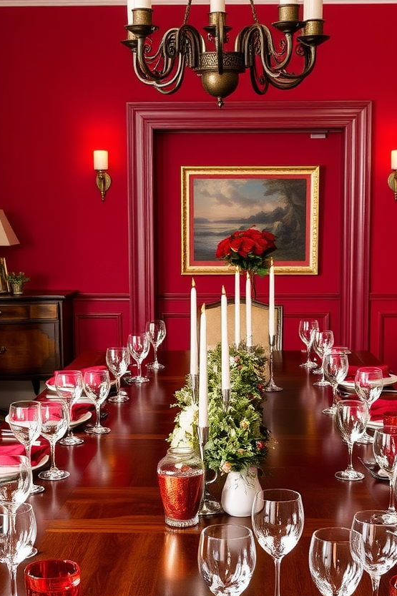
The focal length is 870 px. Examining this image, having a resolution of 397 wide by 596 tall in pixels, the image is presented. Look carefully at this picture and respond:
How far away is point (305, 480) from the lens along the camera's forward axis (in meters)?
2.28

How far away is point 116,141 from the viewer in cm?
648

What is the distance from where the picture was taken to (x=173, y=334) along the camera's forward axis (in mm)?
6763

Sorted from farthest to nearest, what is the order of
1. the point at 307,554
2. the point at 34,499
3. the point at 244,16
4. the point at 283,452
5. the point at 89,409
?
the point at 244,16, the point at 89,409, the point at 283,452, the point at 34,499, the point at 307,554

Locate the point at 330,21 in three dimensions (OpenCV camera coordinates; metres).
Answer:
(0.96, -2.01, 6.36)

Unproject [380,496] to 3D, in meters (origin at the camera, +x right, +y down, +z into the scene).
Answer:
(0.46, 0.50, 2.15)

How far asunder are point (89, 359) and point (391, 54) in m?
3.65

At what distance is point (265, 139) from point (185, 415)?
16.0 feet

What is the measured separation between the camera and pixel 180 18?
21.0ft

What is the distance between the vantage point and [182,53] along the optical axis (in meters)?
2.71

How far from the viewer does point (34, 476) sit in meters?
2.35

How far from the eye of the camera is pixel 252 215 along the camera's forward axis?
21.9ft

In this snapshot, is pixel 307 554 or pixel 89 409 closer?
pixel 307 554

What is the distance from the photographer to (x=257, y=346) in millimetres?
3023

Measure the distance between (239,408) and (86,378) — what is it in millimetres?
1018

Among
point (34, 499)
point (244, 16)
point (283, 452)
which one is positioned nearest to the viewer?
point (34, 499)

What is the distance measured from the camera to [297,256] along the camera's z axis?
22.0 ft

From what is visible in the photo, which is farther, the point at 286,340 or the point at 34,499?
the point at 286,340

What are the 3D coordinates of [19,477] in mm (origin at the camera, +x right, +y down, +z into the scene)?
(-363, 364, 1750)

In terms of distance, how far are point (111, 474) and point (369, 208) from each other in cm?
450

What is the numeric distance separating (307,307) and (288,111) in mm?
1496

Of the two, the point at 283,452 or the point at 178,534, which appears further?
the point at 283,452

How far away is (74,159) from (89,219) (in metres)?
0.45
